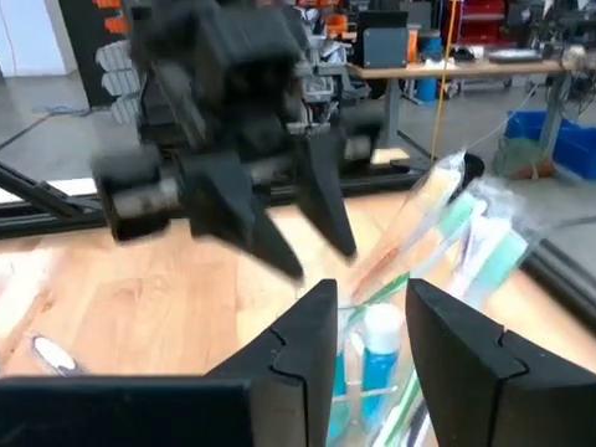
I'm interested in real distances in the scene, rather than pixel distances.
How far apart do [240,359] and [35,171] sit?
3332 millimetres

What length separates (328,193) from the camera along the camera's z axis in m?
0.234

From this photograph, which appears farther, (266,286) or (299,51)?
(266,286)

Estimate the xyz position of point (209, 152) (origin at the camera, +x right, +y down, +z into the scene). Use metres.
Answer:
(-0.050, -0.041, 0.236)

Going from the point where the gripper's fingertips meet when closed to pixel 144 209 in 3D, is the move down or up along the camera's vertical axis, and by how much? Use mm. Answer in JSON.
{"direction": "up", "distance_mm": 27}

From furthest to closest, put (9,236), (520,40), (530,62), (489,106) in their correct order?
(489,106) > (520,40) > (530,62) > (9,236)

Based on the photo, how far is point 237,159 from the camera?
223 mm

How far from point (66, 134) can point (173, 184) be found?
3.951 metres

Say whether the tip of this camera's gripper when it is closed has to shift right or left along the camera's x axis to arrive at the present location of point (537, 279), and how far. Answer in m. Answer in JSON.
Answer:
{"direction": "right", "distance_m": 0.225}

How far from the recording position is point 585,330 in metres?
0.328

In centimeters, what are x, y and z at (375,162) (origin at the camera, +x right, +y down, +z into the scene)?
(12.8, -10.1, 65.1)

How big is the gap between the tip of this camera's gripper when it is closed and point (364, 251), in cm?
35.5

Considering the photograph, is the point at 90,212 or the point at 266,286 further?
the point at 90,212

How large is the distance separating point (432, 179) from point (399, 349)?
0.326ft

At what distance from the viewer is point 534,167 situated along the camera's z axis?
252.0cm

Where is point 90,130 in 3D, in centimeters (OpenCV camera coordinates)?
(-182.3, -81.5, 368.8)

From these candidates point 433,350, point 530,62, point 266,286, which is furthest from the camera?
point 530,62

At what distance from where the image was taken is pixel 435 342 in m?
0.080

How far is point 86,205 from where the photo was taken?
537 millimetres

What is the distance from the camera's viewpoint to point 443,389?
7.6 cm

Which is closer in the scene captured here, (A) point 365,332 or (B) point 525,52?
(A) point 365,332

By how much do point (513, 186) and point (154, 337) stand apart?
260.2cm

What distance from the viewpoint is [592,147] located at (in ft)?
8.519

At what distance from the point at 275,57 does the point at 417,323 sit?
169mm

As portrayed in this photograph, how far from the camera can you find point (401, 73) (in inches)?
78.18

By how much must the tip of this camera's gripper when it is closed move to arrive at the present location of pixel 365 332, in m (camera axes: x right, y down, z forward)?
(0.020, 0.045, 0.125)

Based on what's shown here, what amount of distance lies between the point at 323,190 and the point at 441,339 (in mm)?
163
